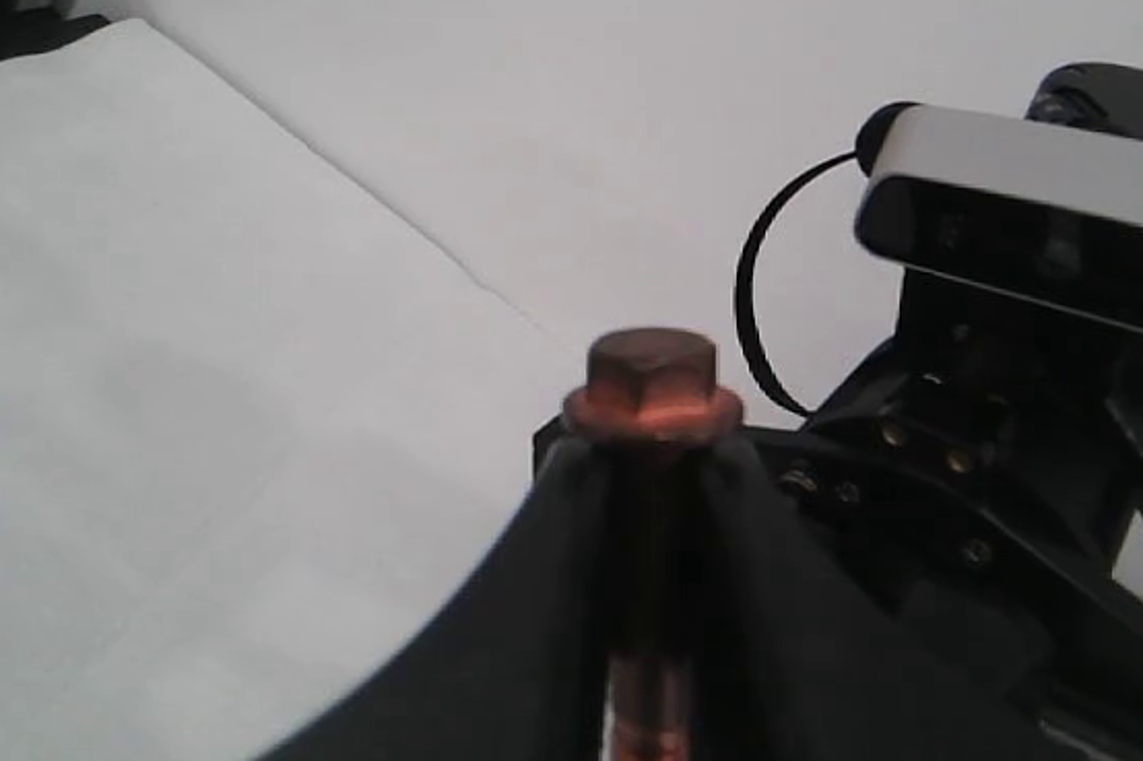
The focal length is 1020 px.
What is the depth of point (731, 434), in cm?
11.4
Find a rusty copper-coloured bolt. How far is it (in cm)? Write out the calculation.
Pixel: (648, 405)
Edges: (611, 696), (665, 329)
Size in the image = sqrt((665 - 611)^2 + (696 - 329)^2) = 371 px
Real size ≈ 4.1 cm
Distance = focal length * real size / size in the image = 1020 * 4.1 / 371 = 11.3 cm
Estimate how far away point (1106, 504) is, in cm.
18.7
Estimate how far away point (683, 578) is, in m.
0.111
